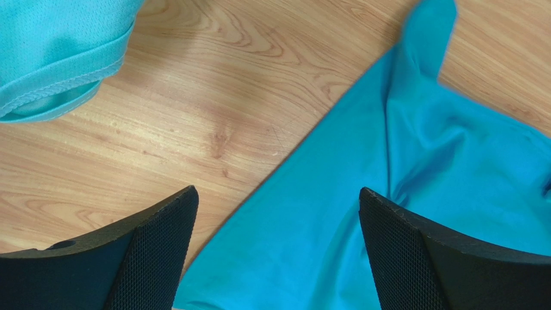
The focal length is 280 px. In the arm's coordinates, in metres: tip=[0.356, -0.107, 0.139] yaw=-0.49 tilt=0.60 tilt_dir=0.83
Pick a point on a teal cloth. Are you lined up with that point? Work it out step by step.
Teal cloth: at (406, 140)
Spot straight below the gripper: (256, 137)
Gap right in the image ≈ 0.159 m
Gap up in the image ≈ -0.006 m
Image right, in the arm's axes = (cos(yaw), sin(yaw)) = (cos(-0.49), sin(-0.49)) = (0.882, -0.471)
Image up, in the arm's axes = (-sin(yaw), cos(yaw)) = (0.471, 0.882)
Move = gap right × image right + gap up × image up = 0.159 × (0.882, -0.471) + (-0.006) × (0.471, 0.882) = (0.137, -0.080) m
Goal = tip + move = (0.356, -0.107) + (0.137, -0.080) = (0.493, -0.187) m
Length of the move = √(0.137² + (-0.080)²) = 0.159 m
Lined up (within 0.02 m)? 0.159 ≥ 0.02, so no
